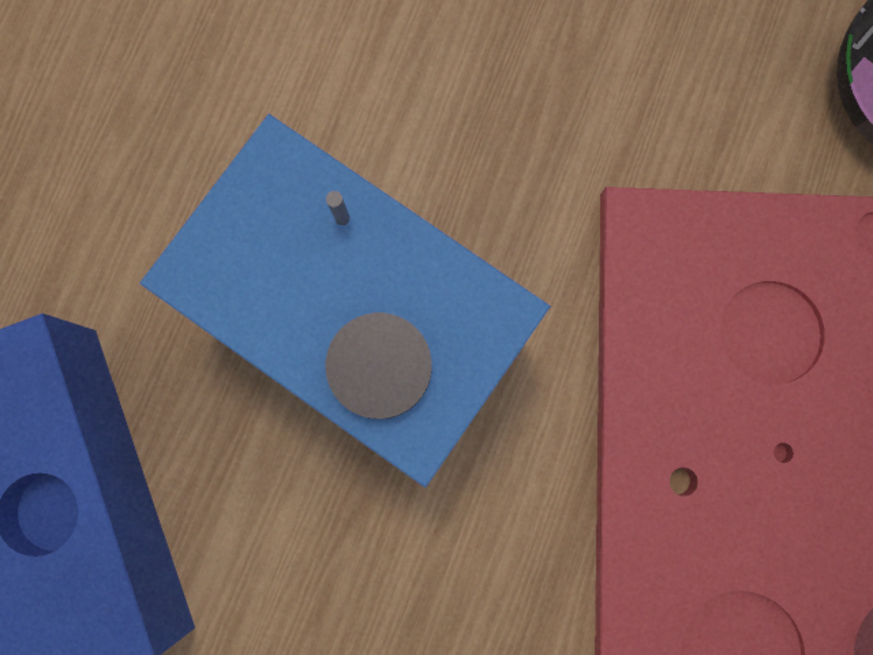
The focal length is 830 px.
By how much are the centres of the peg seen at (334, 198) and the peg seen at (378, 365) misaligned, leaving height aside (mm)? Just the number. 43
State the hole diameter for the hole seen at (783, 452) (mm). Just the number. 7
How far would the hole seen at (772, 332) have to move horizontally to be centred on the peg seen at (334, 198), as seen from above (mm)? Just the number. 148
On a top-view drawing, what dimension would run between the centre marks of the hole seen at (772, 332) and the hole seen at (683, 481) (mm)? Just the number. 62
